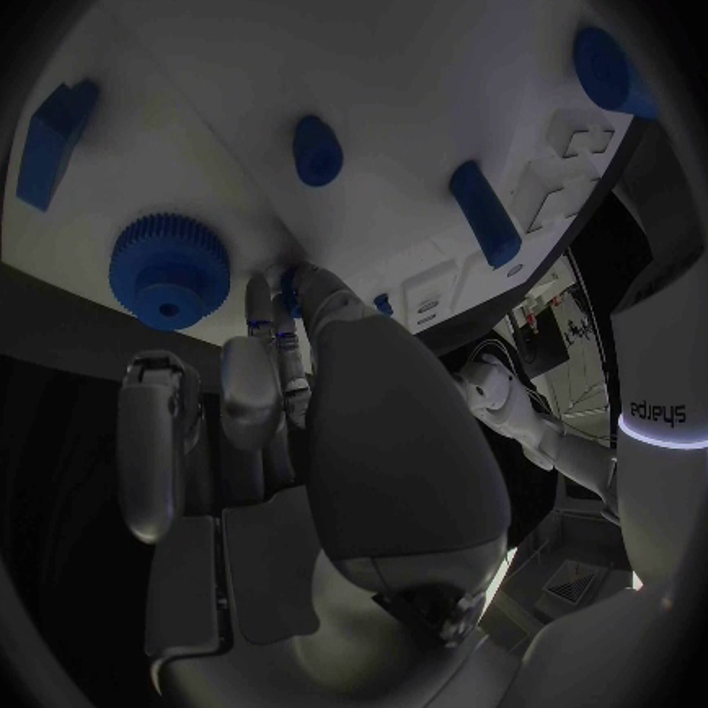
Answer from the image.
Q: Is the blue gear at <168, 265> nearer the camera than the point at <426, 207>, or is it the reverse?
A: The blue gear at <168, 265>
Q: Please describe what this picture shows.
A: A robotic hand reaches towards a white surface fitted with several blue parts, with a white robot arm visible to the right.
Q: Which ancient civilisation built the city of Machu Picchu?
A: Machu Picchu was built by the Inca civilisation.
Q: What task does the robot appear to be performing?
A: Handling a small blue part
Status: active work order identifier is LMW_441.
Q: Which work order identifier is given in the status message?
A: The work order identifier is LMW_441.
Q: how far is the point at <260, 234> from the blue gear at <168, 265> in real life
Use meters.
A: 0.045 m
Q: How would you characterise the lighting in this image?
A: The image is dim, with dark areas around its edges.
